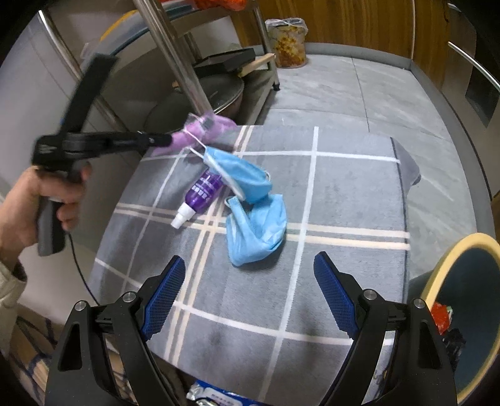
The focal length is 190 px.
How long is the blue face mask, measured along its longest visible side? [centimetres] 9.2
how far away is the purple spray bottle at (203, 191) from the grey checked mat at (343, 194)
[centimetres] 18.8
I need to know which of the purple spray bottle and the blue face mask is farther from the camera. purple spray bottle
